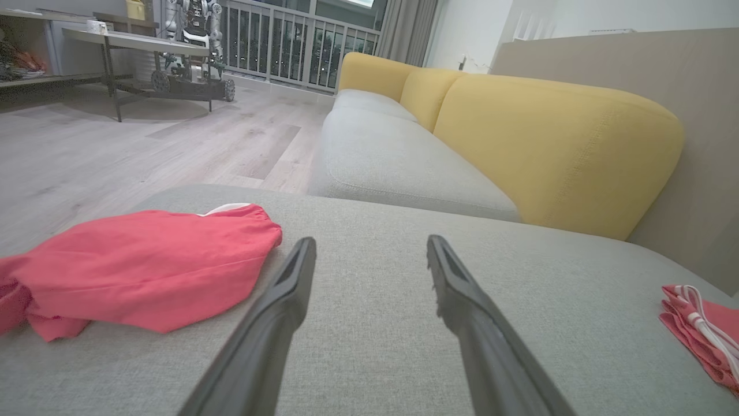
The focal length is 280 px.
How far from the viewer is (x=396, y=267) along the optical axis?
0.336 metres

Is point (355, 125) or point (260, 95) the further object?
point (260, 95)

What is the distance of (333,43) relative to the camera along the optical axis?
3.479 metres

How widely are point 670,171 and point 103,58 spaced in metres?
3.069

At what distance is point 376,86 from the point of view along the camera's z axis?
2.728 metres

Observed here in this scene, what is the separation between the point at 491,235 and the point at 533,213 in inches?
16.59

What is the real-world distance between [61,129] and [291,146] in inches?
47.16

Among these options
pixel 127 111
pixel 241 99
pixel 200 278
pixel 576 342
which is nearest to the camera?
pixel 200 278

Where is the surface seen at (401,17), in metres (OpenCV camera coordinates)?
(0.363, -2.353, 3.214)

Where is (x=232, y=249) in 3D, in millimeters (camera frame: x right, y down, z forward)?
(-123, 27, 250)

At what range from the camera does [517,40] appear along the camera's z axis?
1.574m

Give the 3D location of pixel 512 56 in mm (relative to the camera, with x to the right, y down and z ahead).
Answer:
(823, -947, 1601)

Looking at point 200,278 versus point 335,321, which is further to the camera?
point 335,321

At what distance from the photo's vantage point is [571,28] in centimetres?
147.9

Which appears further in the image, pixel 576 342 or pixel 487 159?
pixel 487 159

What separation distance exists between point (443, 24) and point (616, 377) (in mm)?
3448

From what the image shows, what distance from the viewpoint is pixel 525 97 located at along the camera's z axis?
91.8cm

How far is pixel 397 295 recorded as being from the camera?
0.297 metres

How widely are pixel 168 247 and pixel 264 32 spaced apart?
13.425 feet

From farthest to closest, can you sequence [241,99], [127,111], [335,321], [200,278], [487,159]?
[241,99], [127,111], [487,159], [335,321], [200,278]

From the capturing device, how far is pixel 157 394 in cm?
17.8

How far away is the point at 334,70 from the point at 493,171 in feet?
10.751

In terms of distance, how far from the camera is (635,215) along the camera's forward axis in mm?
762
